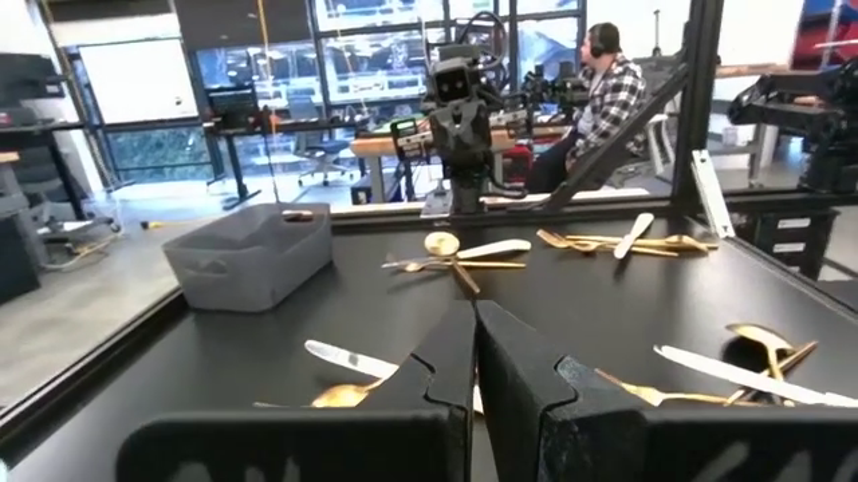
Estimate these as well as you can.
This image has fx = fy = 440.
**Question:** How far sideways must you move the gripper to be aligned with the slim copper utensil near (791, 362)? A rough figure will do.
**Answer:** 28 centimetres right, approximately.

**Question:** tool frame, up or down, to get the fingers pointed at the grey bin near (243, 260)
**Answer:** It's down in the gripper's frame.

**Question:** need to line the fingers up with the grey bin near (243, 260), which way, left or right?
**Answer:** Easy: left.

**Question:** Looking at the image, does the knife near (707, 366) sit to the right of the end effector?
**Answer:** yes

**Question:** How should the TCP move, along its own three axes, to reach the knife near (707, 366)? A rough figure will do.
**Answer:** Move the gripper 21 centimetres right, 15 centimetres down and 19 centimetres forward.

